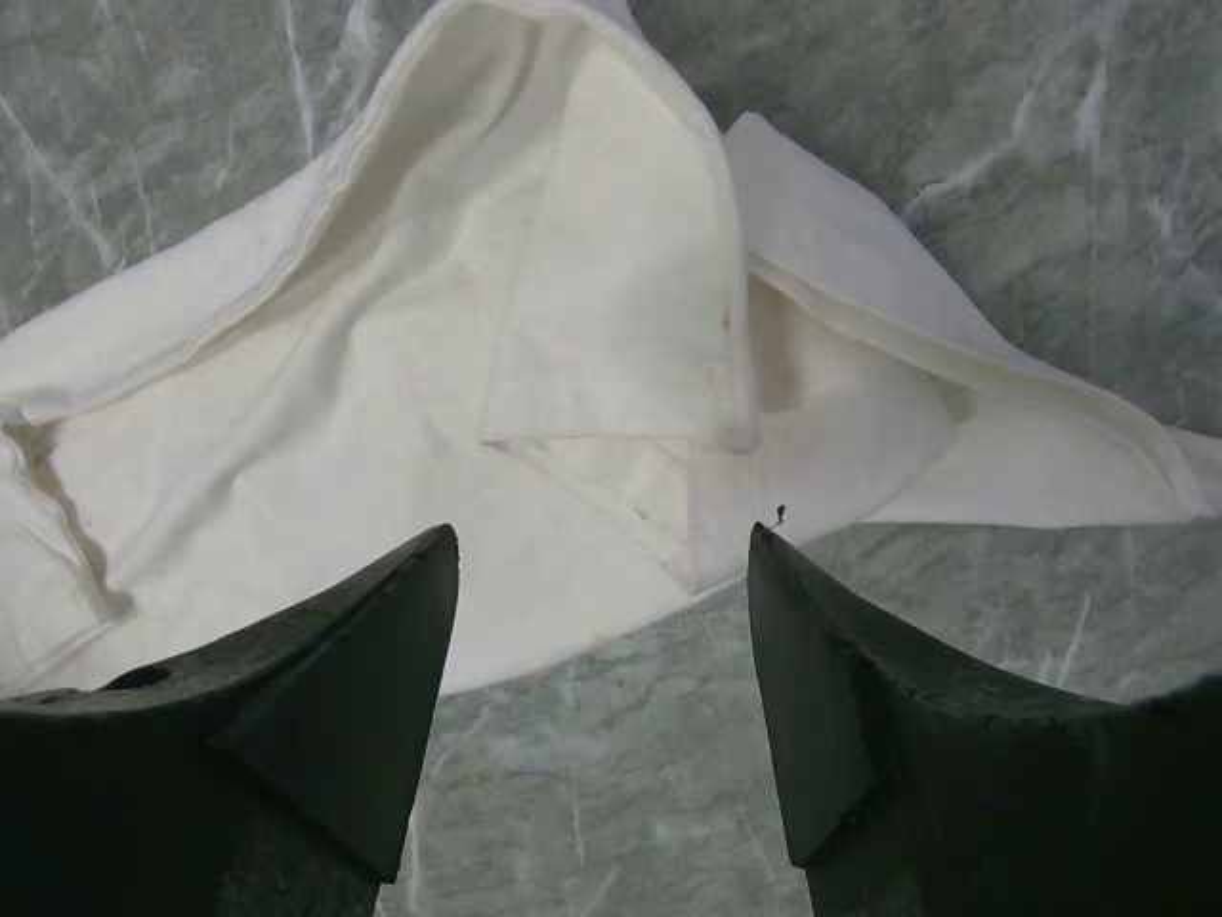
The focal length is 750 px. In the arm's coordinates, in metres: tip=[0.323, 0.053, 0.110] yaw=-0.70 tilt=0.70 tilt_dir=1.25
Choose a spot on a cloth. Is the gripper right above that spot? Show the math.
Cloth: at (558, 319)
Spot straight below the gripper: (684, 465)
Error right in the image ~ -0.035 m
Error up in the image ~ 0.041 m
Image right, in the arm's axes = (cos(yaw), sin(yaw)) = (cos(-0.70), sin(-0.70)) = (0.765, -0.644)
Image up, in the arm's axes = (-sin(yaw), cos(yaw)) = (0.644, 0.765)
Move = error right * image right + error up * image up = -0.035 * (0.765, -0.644) + 0.041 * (0.644, 0.765) = (0.000, 0.054) m
Goal = tip + move = (0.323, 0.053) + (0.000, 0.054) = (0.323, 0.107) m
Distance to move = sqrt(0.000**2 + 0.054**2) = 0.054 m
Lined up (within 0.02 m)? 0.054 >= 0.02, so no
